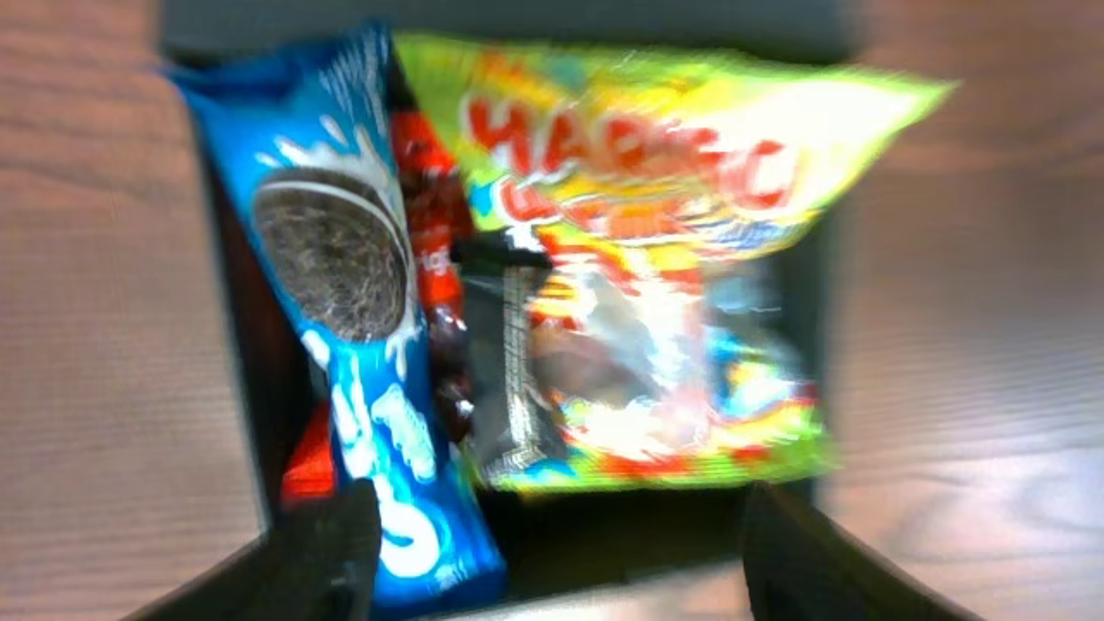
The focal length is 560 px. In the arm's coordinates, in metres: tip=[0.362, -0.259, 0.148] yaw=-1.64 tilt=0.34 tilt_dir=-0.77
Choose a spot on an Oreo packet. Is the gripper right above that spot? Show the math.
Oreo packet: pixel (288, 112)
Going straight down, the gripper lands at: (490, 361)
Offset right in the image ~ -0.048 m
Offset up in the image ~ 0.071 m
Image right, in the arm's axes = (cos(yaw), sin(yaw)) = (cos(-1.64), sin(-1.64)) = (-0.069, -0.998)
Image up, in the arm's axes = (-sin(yaw), cos(yaw)) = (0.998, -0.069)
Move = offset right * image right + offset up * image up = -0.048 * (-0.069, -0.998) + 0.071 * (0.998, -0.069) = (0.074, 0.043) m
New position = tip + move = (0.362, -0.259) + (0.074, 0.043) = (0.436, -0.216) m
Distance to move = sqrt(0.074**2 + 0.043**2) = 0.086 m
Lined up (within 0.02 m)? 0.086 >= 0.02, so no
